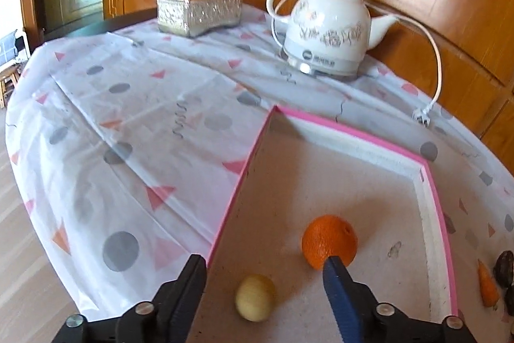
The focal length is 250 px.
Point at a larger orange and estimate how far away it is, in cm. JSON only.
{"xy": [330, 244], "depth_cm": 15.1}
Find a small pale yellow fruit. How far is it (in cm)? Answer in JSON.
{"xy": [256, 298], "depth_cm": 13.3}
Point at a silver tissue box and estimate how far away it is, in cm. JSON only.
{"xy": [199, 12], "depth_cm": 39.6}
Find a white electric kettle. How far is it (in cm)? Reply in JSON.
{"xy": [327, 29], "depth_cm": 32.3}
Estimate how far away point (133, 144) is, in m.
0.22
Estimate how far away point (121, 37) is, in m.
0.40
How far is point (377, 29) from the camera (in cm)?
32.8
